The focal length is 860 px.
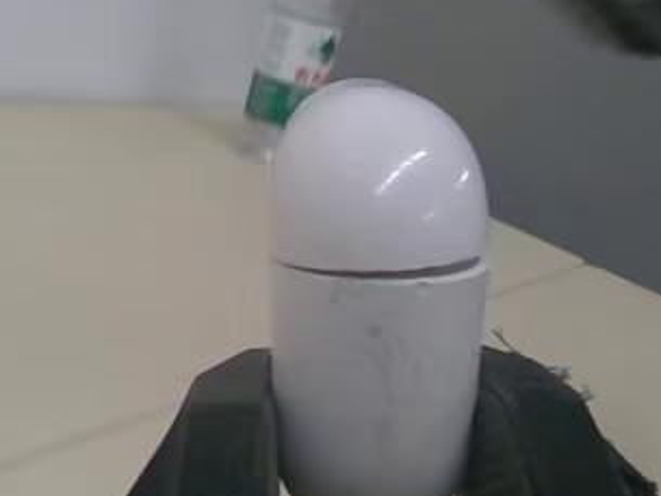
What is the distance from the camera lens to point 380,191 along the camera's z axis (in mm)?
75

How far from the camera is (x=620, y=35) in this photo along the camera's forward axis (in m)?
0.12

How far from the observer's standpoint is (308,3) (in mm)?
692

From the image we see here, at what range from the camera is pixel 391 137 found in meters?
0.08

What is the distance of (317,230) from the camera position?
0.08 meters

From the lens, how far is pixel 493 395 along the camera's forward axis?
0.259 feet

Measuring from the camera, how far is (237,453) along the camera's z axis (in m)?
0.07

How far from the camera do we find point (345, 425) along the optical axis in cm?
7.7
